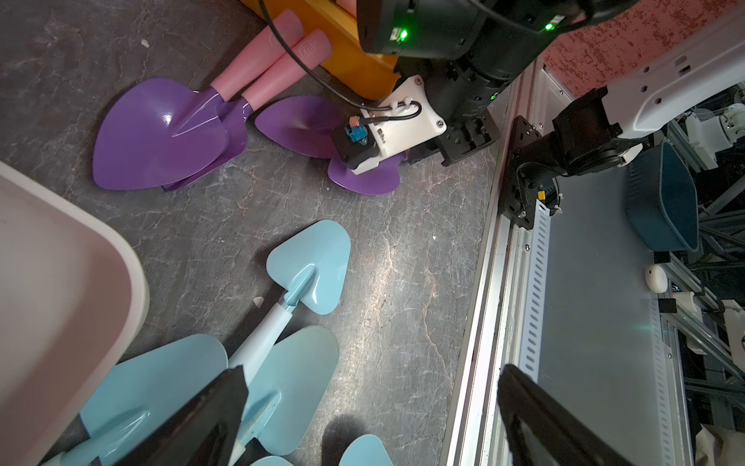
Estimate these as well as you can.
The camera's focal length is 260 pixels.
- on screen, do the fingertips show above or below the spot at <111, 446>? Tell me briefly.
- The fingertips appear above the spot at <111, 446> in the camera image.
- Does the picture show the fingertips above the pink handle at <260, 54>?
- No.
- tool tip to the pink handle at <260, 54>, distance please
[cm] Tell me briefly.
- approx 27.0 cm
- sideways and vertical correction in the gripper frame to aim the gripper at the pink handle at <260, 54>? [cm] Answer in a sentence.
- It's 10.1 cm to the left and 11.5 cm up in the gripper's frame.
